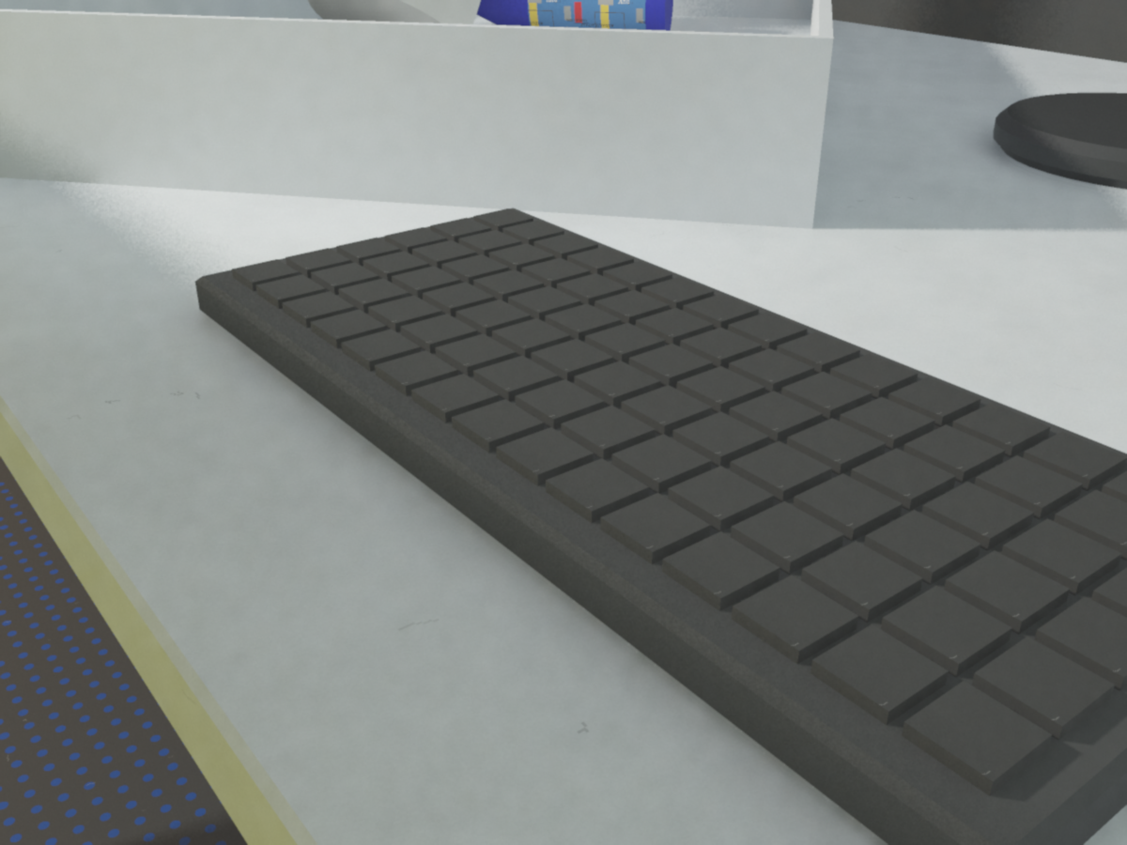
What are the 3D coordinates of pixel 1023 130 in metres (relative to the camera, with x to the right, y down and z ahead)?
(0.225, -0.143, 0.542)

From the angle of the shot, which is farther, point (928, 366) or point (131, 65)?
point (131, 65)

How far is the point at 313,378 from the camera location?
308 millimetres

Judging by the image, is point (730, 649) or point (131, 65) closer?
point (730, 649)

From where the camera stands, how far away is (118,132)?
19.64 inches

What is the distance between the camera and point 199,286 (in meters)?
0.363

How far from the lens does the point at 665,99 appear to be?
0.443 metres

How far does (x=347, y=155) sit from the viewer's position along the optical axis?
48.2 cm

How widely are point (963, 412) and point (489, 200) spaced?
25.9 centimetres

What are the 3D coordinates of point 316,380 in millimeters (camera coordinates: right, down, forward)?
(-69, -12, 306)

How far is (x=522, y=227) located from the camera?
0.401m

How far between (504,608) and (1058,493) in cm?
12.1

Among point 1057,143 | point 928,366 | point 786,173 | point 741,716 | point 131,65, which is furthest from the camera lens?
point 1057,143

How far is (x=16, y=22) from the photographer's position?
1.590ft

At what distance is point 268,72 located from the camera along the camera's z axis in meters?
0.472

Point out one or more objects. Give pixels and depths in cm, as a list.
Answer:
- keyboard (748,510): 23.3 cm

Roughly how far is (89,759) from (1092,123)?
4.184 ft

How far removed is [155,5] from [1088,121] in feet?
1.737
